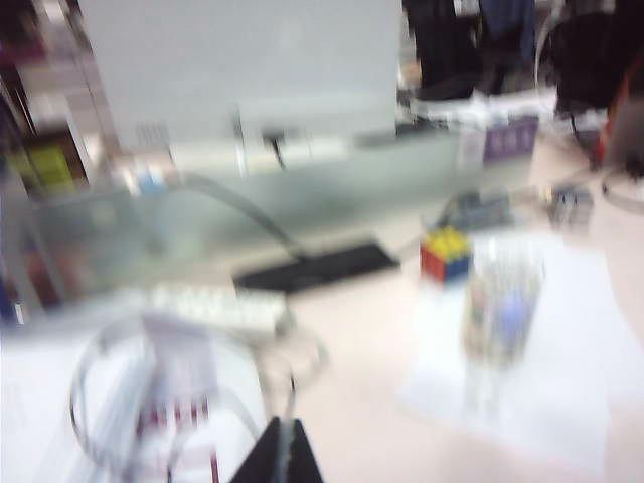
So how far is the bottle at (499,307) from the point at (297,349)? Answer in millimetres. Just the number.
284
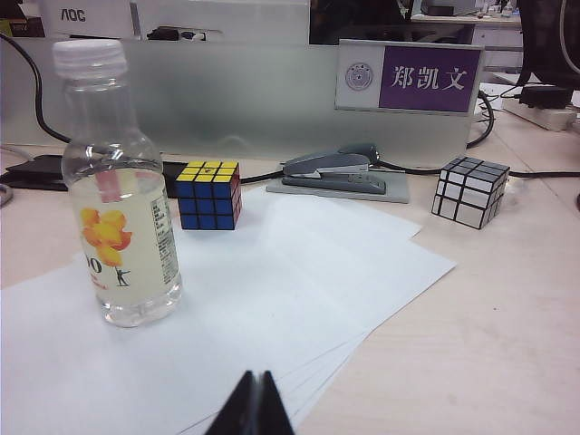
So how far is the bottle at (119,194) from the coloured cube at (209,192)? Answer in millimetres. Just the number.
159
